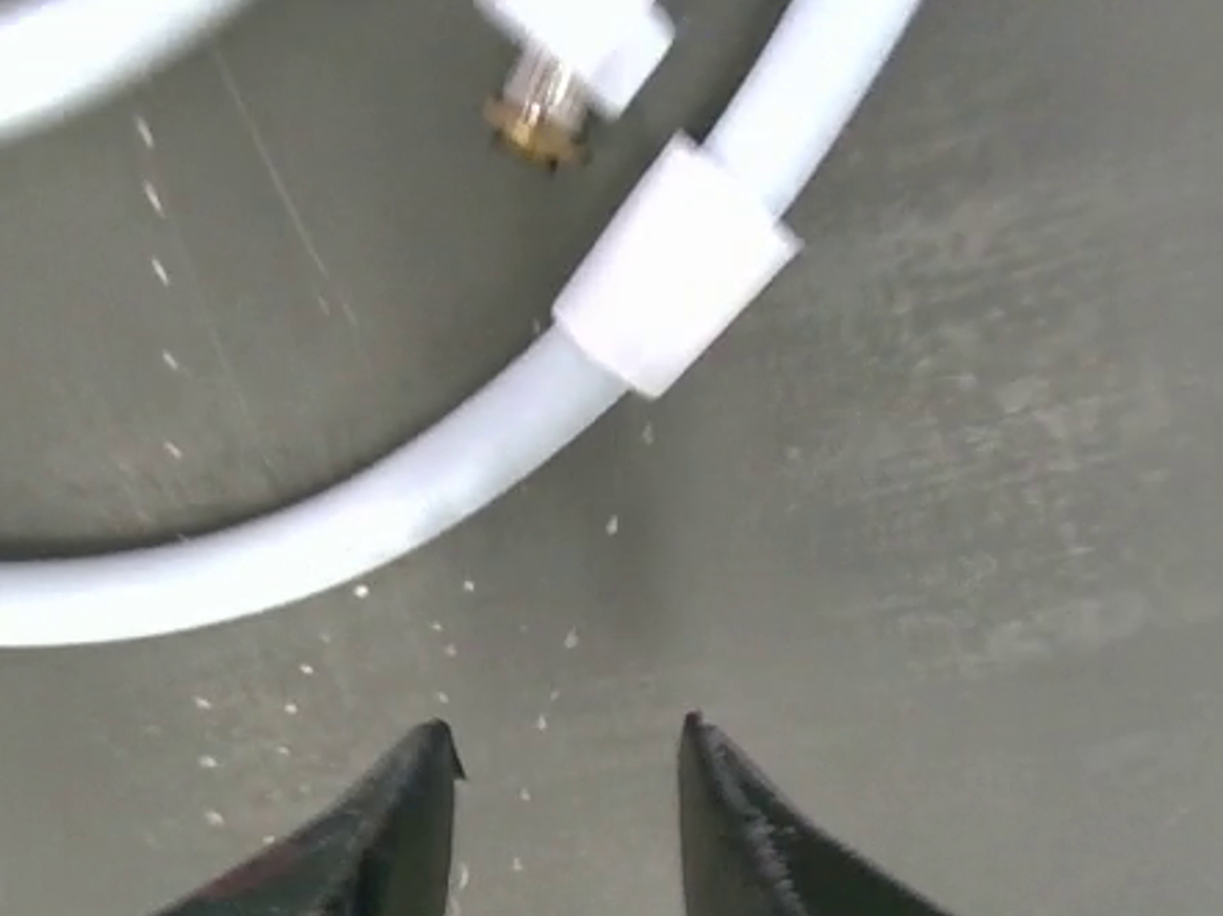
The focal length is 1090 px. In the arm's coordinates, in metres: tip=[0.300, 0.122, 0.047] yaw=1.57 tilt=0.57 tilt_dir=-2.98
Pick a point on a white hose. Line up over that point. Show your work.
White hose: at (850, 12)
Going straight down, the gripper lands at: (593, 652)
Error right in the image: about 0.033 m
Error up in the image: about 0.095 m
Image right, in the arm's axes = (cos(yaw), sin(yaw)) = (cos(1.57), sin(1.57)) = (0.001, 1.000)
Image up, in the arm's axes = (-sin(yaw), cos(yaw)) = (-1.000, 0.001)
Move = error right * image right + error up * image up = 0.033 * (0.001, 1.000) + 0.095 * (-1.000, 0.001) = (-0.095, 0.033) m
Goal = tip + move = (0.300, 0.122) + (-0.095, 0.033) = (0.205, 0.155) m
Distance to move = sqrt((-0.095)^2 + 0.033^2) = 0.101 m
Lined up to begin with (within 0.02 m)? 0.101 >= 0.02, so no
